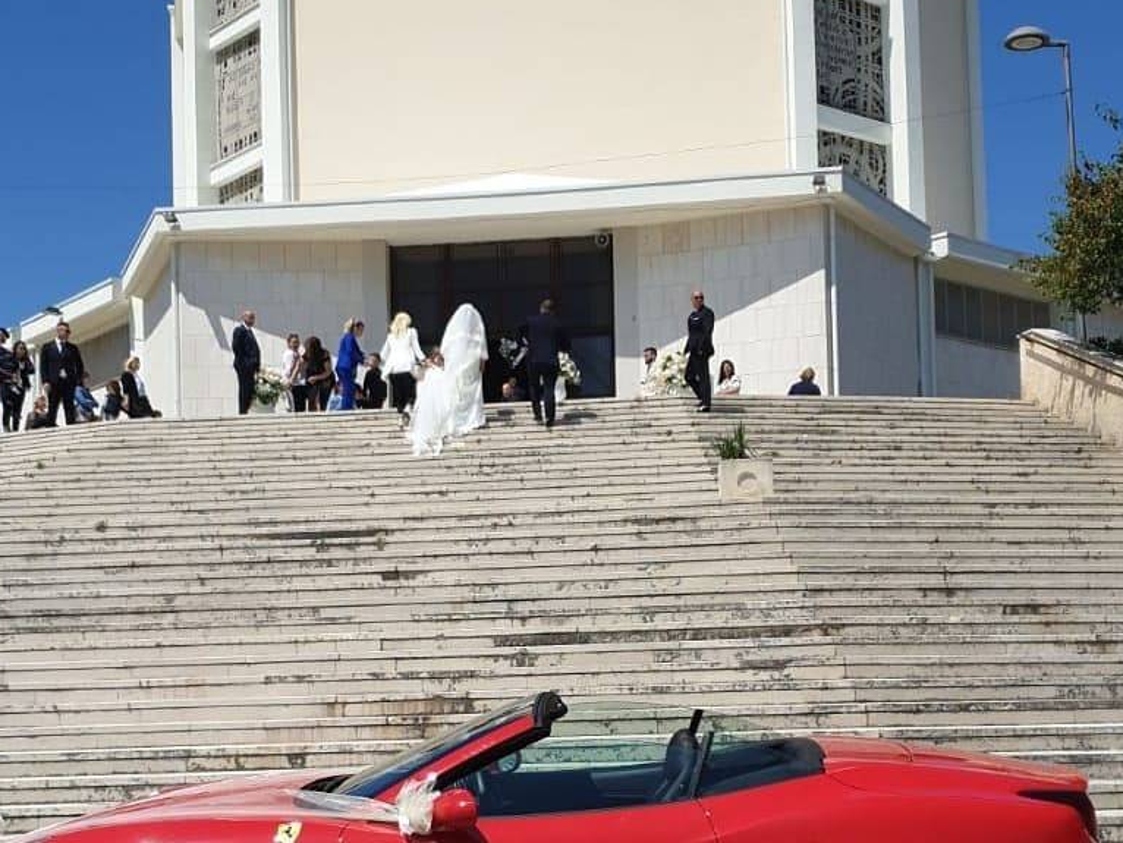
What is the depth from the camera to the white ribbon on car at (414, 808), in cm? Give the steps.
Edges: (427, 774), (413, 836)
Real size parallel to the image plane: about 18.6 cm
Size in pixels = sqrt((427 - 413)^2 + (836 - 774)^2) = 64 px
Focal length: about 1610 px
Depth = focal length * real size / size in pixels = 1610 * 18.6 / 64 = 467.9 cm
